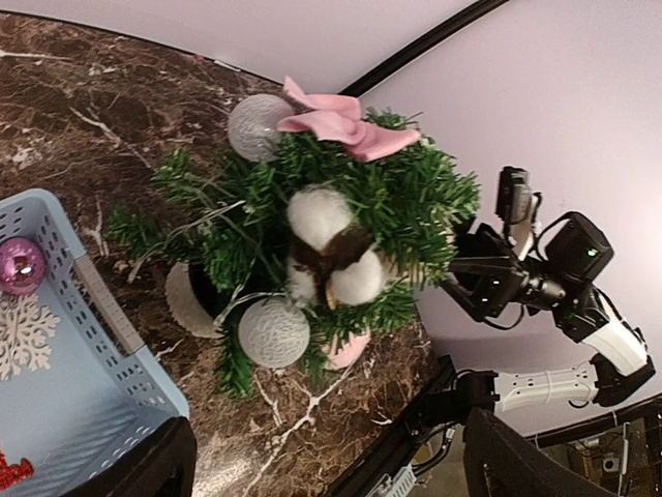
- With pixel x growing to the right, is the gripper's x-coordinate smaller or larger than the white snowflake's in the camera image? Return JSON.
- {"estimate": "larger"}
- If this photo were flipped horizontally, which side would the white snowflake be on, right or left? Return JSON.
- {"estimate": "right"}
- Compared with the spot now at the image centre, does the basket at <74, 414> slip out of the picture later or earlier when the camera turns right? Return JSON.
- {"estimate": "earlier"}
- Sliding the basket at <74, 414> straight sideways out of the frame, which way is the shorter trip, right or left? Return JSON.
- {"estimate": "left"}
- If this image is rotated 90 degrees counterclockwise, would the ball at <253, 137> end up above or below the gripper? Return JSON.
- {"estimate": "below"}
